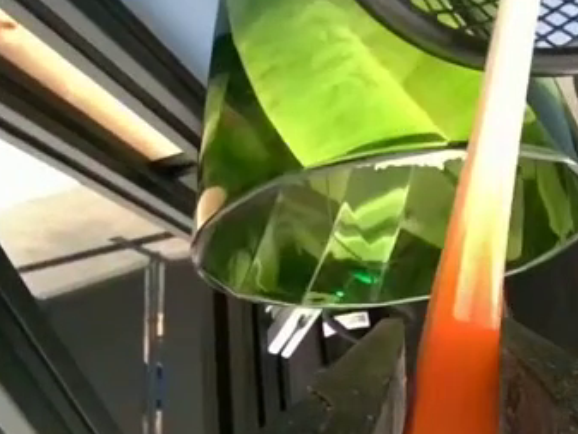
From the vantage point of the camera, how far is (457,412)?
0.263 ft

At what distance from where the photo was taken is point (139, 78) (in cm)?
21.8

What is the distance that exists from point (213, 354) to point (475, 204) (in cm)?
17.2

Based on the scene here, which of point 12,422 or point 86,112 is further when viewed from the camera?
point 86,112

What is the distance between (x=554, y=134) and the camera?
105 millimetres

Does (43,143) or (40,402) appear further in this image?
(43,143)

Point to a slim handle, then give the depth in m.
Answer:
(479, 242), 0.082 m

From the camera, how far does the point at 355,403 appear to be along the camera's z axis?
2.68 inches

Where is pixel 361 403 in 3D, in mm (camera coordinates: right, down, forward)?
(9, 23, 68)

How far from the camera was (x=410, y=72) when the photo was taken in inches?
3.91

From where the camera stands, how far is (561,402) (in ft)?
0.207

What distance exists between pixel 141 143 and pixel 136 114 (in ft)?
0.142

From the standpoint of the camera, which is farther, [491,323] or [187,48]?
[187,48]

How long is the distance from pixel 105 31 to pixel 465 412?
17.2 centimetres

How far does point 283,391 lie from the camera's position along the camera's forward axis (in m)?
0.249

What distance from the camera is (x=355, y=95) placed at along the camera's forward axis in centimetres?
10.1

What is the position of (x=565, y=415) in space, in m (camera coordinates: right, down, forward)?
(0.033, 0.024, 0.061)

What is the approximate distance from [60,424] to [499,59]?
0.398 ft
